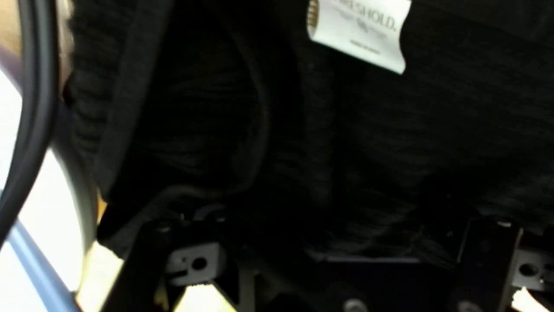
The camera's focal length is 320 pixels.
Roughly how far is the point at [480, 281] from the white label at [364, 37] in the actual scene in centimetres? -> About 9.0 centimeters
Roughly how far is the point at [420, 73] from the point at [487, 163] in the actual scene in centimetres? -> About 5.0 centimeters
Roughly how far is the point at [177, 251] from the point at [307, 75] in the actual scene in centimetres? -> About 8.0 centimeters
Roughly how far is the point at [246, 292] from the point at [379, 192] in the actual scene in centimetres? -> About 7.8 centimeters
Give me the depth of the point at [480, 281]. Report lengths in centimetres. -> About 7.8 centimeters
Nearer to camera: the point at [246, 292], or the white label at [364, 37]? -> The point at [246, 292]
What's the range from the camera to the point at [379, 192] in centimetres? -> About 14.5 centimeters
If I'm looking through this camera, how far away is the point at [177, 251] in centimetres? -> About 10.2 centimeters
